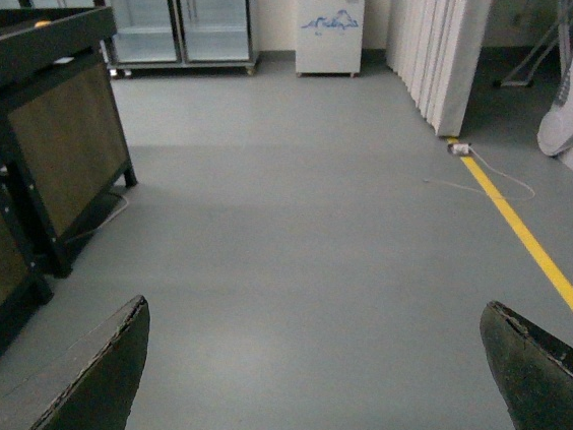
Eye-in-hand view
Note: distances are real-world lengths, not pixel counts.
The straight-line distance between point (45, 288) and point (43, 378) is 129.7cm.
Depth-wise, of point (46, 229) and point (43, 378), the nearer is point (43, 378).
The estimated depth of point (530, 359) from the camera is 8.2cm.
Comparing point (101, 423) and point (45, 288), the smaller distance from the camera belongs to point (101, 423).
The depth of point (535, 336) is 8.3cm.
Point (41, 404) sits 6.4cm from the camera.
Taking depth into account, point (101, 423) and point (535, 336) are 8.9cm apart.
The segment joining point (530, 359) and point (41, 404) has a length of 9.1cm.
